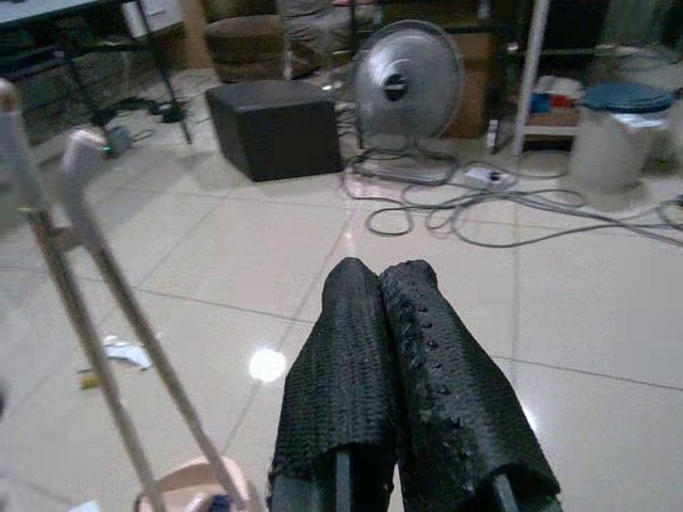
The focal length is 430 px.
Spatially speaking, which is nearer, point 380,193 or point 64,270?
point 64,270

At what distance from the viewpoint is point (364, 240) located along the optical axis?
4.290 ft

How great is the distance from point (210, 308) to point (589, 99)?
1.235 m

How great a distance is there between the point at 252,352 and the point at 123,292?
635mm

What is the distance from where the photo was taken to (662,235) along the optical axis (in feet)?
3.854

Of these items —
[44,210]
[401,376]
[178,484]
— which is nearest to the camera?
[401,376]

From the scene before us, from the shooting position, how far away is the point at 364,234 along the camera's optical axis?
133.1 cm

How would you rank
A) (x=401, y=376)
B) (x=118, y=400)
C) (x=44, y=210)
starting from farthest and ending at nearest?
1. (x=118, y=400)
2. (x=44, y=210)
3. (x=401, y=376)

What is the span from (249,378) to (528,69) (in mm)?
1288

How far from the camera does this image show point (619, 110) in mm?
1217

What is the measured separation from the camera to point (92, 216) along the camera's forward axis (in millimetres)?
365

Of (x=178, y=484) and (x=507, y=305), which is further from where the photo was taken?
(x=507, y=305)

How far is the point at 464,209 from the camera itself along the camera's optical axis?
4.498 ft

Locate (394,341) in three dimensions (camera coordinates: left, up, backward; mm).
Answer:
(-8, -14, -69)

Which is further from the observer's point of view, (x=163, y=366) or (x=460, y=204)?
(x=460, y=204)

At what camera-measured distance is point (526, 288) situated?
3.551 ft

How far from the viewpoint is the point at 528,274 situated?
3.667ft

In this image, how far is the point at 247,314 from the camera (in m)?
1.118

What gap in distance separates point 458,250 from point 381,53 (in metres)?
0.730

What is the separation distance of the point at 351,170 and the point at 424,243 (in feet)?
1.737

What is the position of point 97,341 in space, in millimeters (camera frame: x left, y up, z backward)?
(224, -80, -397)

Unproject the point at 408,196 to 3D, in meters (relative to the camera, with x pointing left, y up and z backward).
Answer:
(-0.227, 0.196, -1.468)

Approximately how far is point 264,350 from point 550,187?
3.450 ft
